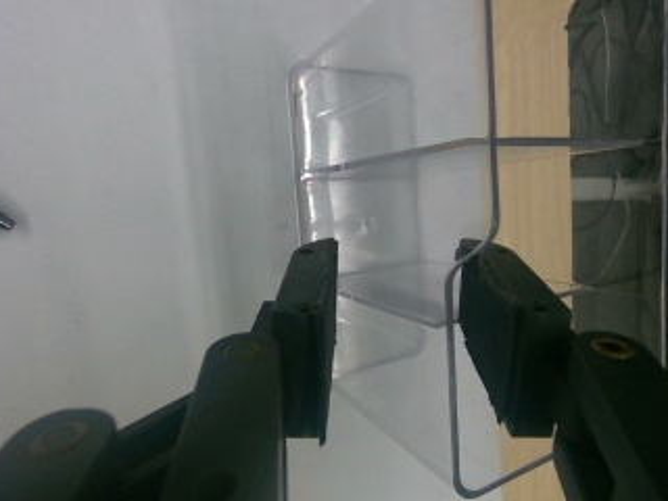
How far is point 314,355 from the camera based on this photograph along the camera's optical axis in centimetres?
7.3

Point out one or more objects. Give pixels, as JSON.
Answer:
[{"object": "single clear three-compartment holder", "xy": [387, 259]}]

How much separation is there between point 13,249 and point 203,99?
7.2 cm

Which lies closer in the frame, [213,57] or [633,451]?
[633,451]

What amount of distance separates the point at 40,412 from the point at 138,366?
1.12 inches

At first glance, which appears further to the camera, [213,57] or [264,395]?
[213,57]

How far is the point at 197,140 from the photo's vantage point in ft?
0.51

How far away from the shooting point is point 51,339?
139 millimetres

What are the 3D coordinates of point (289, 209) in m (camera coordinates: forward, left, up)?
(0.172, 0.017, 0.015)

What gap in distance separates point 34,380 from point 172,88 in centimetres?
9.8

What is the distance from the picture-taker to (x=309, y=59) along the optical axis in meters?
0.17

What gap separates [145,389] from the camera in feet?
0.50

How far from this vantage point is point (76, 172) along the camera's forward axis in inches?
5.47

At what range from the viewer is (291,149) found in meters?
0.17

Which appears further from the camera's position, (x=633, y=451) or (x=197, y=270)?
(x=197, y=270)

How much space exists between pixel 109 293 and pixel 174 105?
0.06 meters

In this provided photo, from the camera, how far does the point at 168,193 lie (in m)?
0.15

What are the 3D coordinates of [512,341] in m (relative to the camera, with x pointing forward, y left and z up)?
(0.073, -0.029, -0.015)
